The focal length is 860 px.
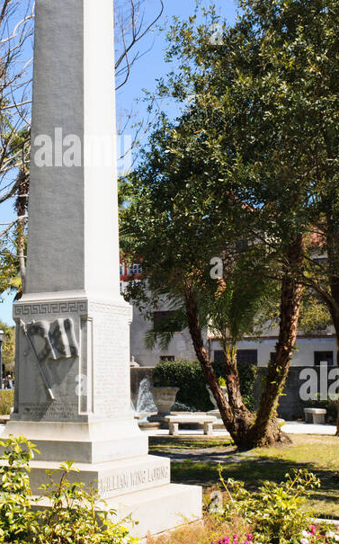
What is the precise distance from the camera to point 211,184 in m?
13.4

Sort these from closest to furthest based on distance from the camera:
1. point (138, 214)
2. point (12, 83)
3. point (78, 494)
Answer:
1. point (78, 494)
2. point (12, 83)
3. point (138, 214)

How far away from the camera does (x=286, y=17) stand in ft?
44.4

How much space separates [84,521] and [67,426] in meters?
1.73

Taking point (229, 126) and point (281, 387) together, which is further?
point (281, 387)

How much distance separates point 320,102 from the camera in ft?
40.5

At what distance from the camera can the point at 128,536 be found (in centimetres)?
617

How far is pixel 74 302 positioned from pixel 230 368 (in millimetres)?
12260

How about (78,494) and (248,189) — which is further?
(248,189)

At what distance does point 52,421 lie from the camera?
7.93m

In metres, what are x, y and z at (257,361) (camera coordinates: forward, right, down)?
(40.88, 4.03, 4.11)

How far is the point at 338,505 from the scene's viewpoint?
11924 mm

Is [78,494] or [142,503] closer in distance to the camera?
[78,494]

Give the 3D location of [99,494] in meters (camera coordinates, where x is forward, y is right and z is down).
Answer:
(7.18, -0.58, 1.82)

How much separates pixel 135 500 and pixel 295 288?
10003mm

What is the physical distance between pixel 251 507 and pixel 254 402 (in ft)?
76.8

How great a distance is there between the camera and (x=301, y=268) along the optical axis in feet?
44.9

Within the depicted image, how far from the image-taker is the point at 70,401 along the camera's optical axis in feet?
25.9

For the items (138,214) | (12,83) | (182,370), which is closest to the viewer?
(12,83)

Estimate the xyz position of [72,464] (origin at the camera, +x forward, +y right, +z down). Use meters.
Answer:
(7.36, -0.83, 1.62)

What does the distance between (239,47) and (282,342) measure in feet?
21.2

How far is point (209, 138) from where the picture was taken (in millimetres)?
13450

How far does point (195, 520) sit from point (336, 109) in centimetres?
663
